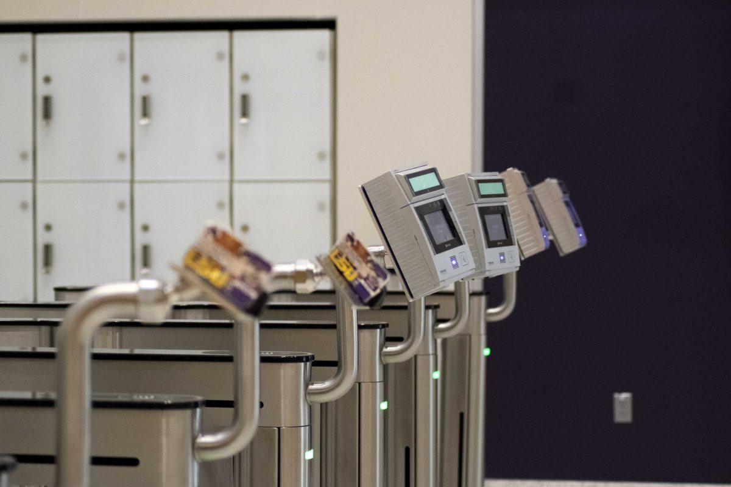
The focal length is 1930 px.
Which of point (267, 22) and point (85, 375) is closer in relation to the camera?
point (85, 375)

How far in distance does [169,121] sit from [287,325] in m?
4.97

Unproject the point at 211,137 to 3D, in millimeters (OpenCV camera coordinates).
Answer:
(-791, -546, 9945)

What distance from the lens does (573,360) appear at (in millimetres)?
10172

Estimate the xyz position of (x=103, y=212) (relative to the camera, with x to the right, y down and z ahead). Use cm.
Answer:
(-136, -16, 1007)

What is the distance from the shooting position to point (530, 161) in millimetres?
10164

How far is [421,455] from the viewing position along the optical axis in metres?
6.31

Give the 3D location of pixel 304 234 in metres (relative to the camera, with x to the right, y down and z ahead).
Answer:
(-0.31, -0.05, 9.90)

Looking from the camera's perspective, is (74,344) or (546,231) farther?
(546,231)

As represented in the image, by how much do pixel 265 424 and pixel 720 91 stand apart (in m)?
6.57

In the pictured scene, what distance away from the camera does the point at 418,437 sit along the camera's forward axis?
6.32 meters

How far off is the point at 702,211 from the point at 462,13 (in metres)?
1.63

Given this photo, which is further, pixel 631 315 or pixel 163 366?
pixel 631 315

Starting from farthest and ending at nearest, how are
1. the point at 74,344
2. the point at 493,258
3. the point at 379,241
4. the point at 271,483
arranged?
the point at 379,241, the point at 493,258, the point at 271,483, the point at 74,344

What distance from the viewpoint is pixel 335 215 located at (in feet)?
32.6

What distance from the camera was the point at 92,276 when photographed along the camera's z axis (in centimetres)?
1009

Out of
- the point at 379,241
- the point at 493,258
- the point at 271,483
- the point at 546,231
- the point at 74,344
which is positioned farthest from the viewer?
the point at 379,241

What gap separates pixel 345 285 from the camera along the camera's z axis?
303 cm

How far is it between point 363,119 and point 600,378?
186 cm

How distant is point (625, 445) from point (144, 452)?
7.33 meters

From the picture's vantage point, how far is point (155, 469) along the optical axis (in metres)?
3.07

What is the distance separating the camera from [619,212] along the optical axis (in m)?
10.1

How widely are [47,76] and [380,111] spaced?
175 cm
